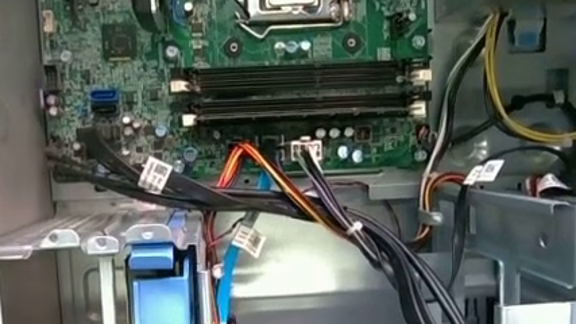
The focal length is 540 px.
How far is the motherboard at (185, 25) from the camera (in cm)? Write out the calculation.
Actual span ≈ 24.2 cm
Endpoints: (41, 25), (426, 25)
Apparent span = 426 − 41 = 385 px
Depth = focal length × actual span ÷ apparent span = 540 × 24.2 ÷ 385 = 33.9 cm
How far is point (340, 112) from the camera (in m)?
0.329
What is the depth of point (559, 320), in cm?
20.8
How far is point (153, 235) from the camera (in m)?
0.205
